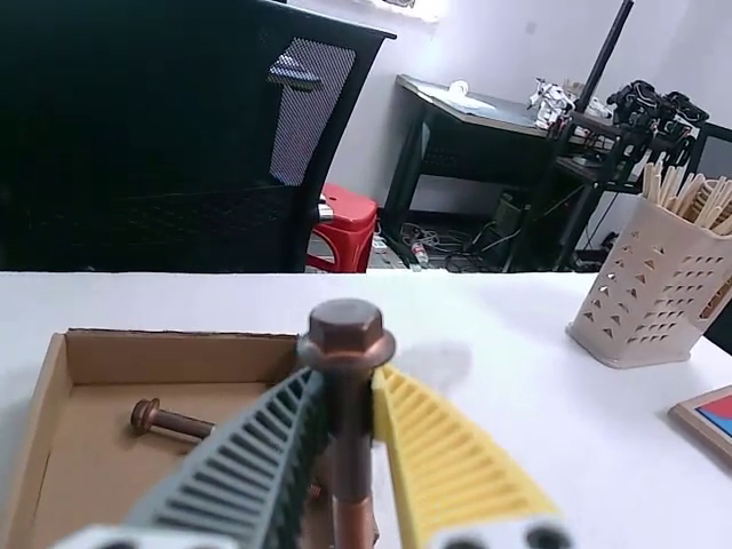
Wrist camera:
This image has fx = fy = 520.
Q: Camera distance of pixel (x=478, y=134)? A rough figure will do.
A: The camera is separated from pixel (x=478, y=134) by 211 centimetres.
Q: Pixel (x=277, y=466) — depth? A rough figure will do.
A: From the viewpoint of this photo, pixel (x=277, y=466) is 9 centimetres away.
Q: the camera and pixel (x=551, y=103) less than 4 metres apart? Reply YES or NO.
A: YES
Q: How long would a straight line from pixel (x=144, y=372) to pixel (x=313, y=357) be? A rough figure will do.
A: Measured in 3D, the distance from pixel (x=144, y=372) to pixel (x=313, y=357) is 26 centimetres.
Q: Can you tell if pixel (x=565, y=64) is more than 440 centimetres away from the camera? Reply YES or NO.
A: NO
